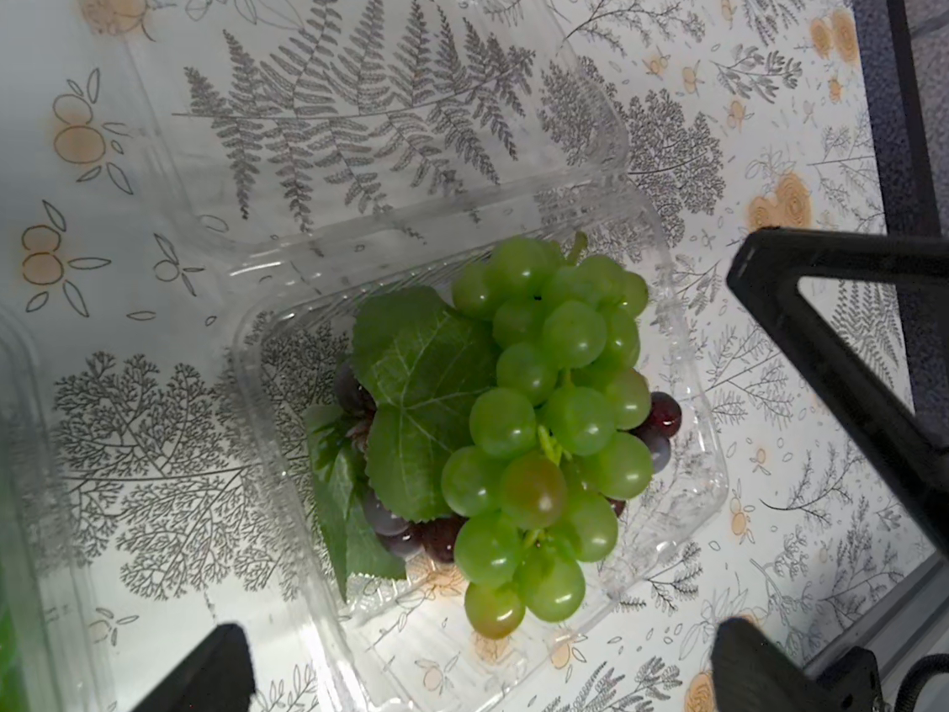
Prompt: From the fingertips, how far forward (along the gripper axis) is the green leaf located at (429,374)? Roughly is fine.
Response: 8 cm

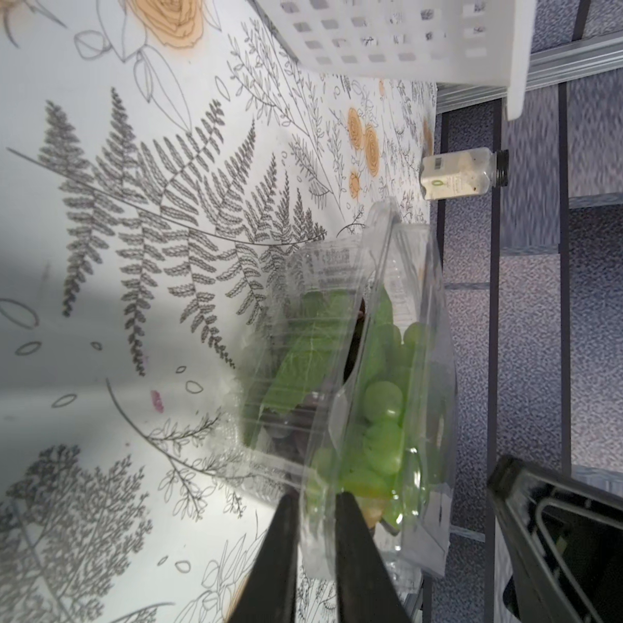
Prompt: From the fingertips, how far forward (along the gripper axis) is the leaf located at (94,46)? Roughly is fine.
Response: 5 cm

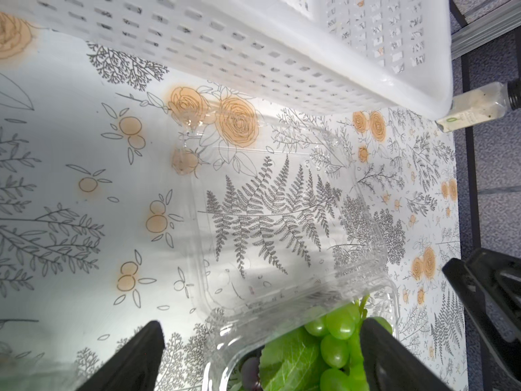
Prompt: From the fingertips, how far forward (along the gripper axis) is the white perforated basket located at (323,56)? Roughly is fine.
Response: 5 cm

